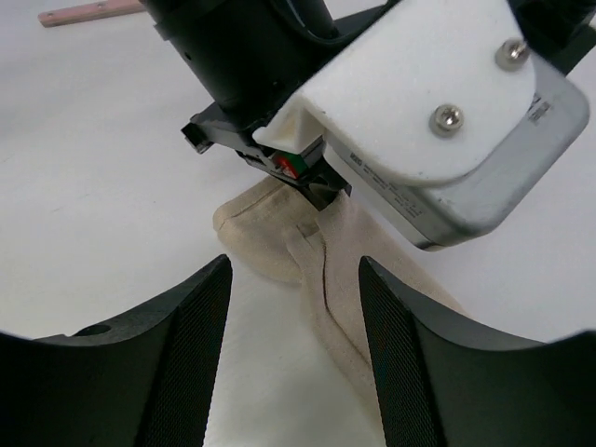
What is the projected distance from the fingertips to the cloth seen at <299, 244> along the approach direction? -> The cloth seen at <299, 244> is 5.5 centimetres ahead.
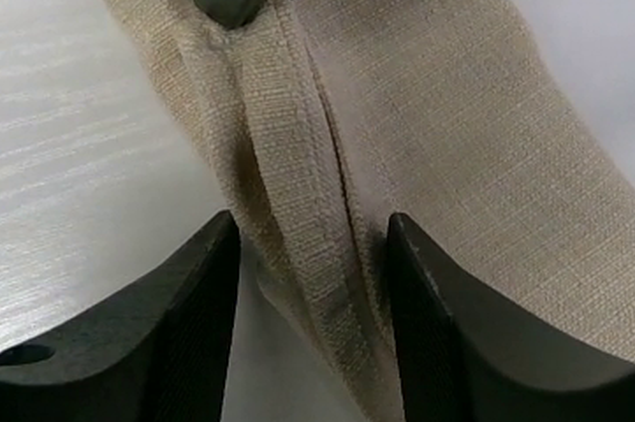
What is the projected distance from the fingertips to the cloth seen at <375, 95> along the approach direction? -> The cloth seen at <375, 95> is 3.3 centimetres ahead.
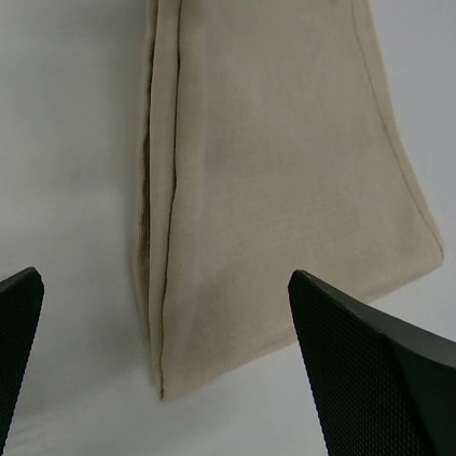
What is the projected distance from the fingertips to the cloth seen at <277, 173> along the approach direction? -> The cloth seen at <277, 173> is 11.1 centimetres ahead.
